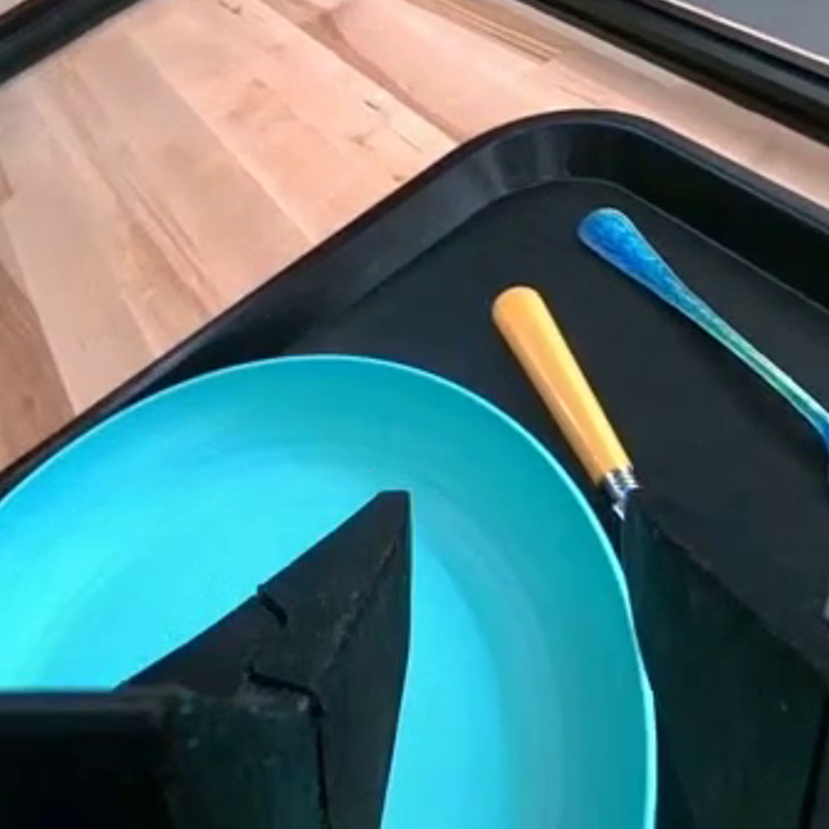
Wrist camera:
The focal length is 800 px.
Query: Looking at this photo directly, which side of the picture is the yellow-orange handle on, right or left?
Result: right
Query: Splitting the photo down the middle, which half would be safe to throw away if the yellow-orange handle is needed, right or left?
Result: left
